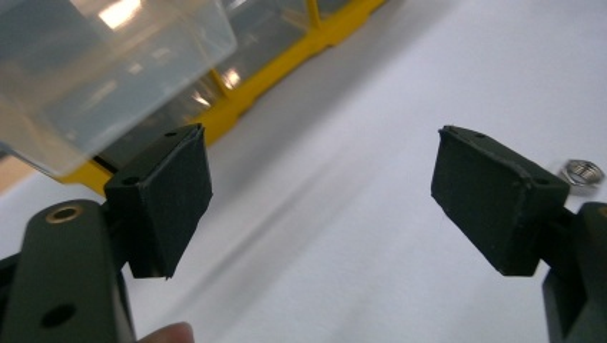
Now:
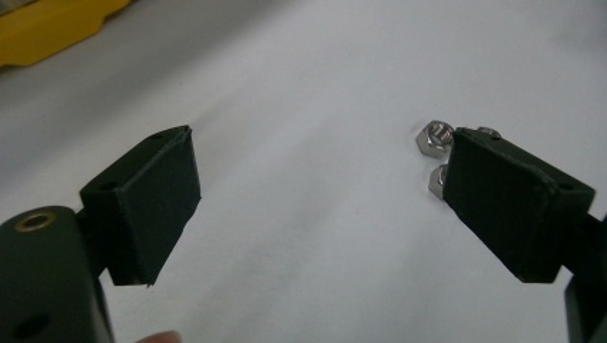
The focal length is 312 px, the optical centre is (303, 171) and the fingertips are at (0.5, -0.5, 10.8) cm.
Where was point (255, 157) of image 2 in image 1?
[353, 207]
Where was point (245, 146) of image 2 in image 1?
[344, 199]
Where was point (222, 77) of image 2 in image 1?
[322, 146]
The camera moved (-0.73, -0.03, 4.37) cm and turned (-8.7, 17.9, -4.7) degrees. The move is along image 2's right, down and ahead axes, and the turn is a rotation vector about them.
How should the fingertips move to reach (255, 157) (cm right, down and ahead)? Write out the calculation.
In image 1: (353, 207)
Lens distortion: small
With the camera's turn undone = (353, 207) rotated by (8.7, -17.9, 4.7) degrees = (253, 159)
Parallax in x = 253 - 255 = -2 px, too small to triangulate
Depth ≈ 18.7 cm
Right of the camera = (x - centre x) × depth / focal length = (255 - 303) × 18.7 / 312 = -2.9 cm
Down from the camera = (y - centre y) × depth / focal length = (157 - 171) × 18.7 / 312 = -0.8 cm
Offset = (right, down, depth) - fingertips = (-2.9, -0.8, 18.7) - (0.5, -0.5, 10.8) = (-3.4, -0.3, 7.9) cm
Is that point where the fingertips would close? no
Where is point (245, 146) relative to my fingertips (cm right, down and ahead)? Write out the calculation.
In image 1: (344, 199)
Lens distortion: small
With the camera's turn undone = (344, 199) rotated by (8.7, -17.9, 4.7) degrees = (245, 150)
Parallax in y = 150 - 146 = 4 px, too small to triangulate
Depth ≈ 19.0 cm
Right of the camera = (x - centre x) × depth / focal length = (245 - 303) × 19.0 / 312 = -3.5 cm
Down from the camera = (y - centre y) × depth / focal length = (146 - 171) × 19.0 / 312 = -1.5 cm
Offset = (right, down, depth) - fingertips = (-3.5, -1.5, 19.0) - (0.5, -0.5, 10.8) = (-4.0, -1.0, 8.2) cm
Is that point where the fingertips would close? no
